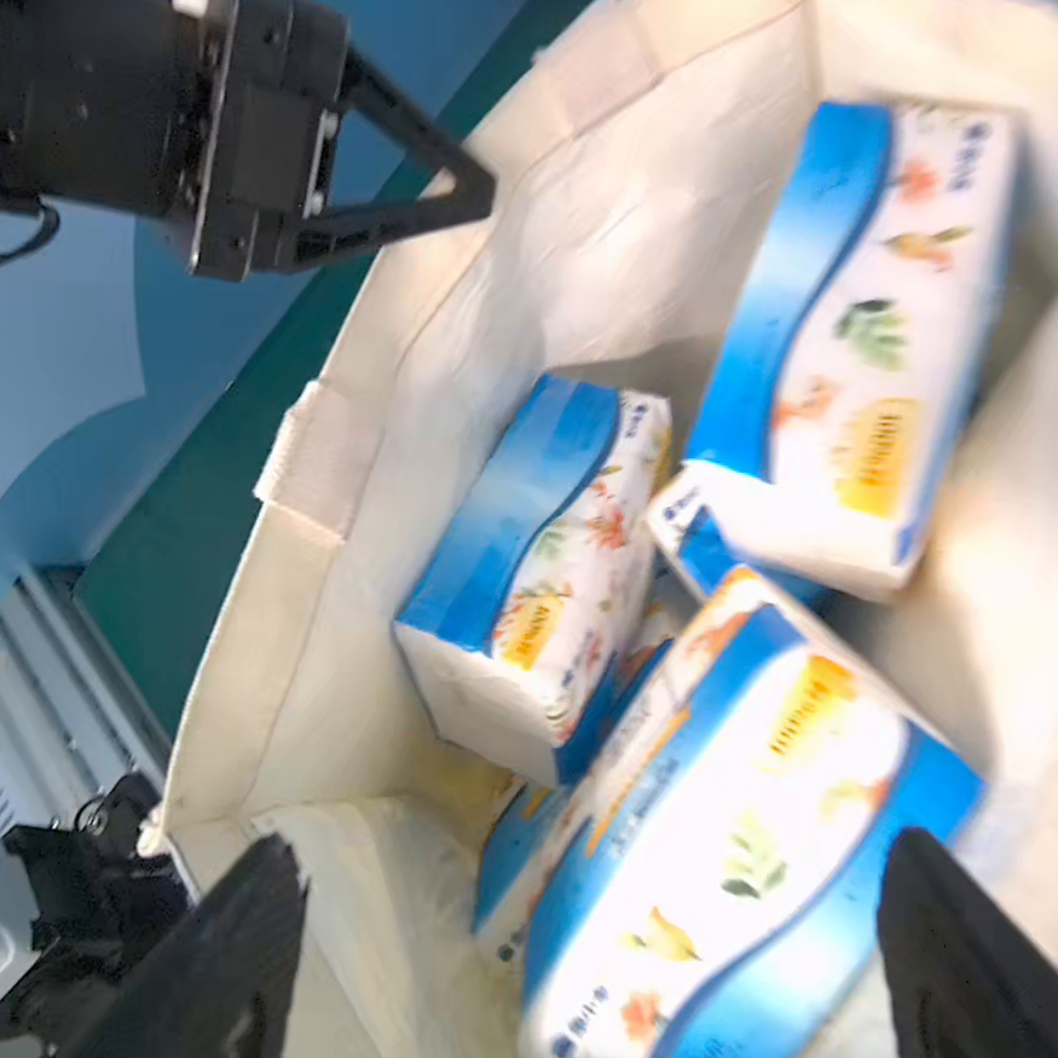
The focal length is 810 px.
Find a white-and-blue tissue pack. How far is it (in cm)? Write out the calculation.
Pixel: (847, 380)
Edges: (780, 566), (938, 106)
Size in the image = √((938 - 780)² + (566 - 106)²) = 486 px
True size ≈ 15.9 cm
Distance = focal length · true size / size in the image = 810 · 15.9 / 486 = 26.5 cm
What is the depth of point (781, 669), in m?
0.234
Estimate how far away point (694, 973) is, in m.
0.223
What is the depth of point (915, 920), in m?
0.084
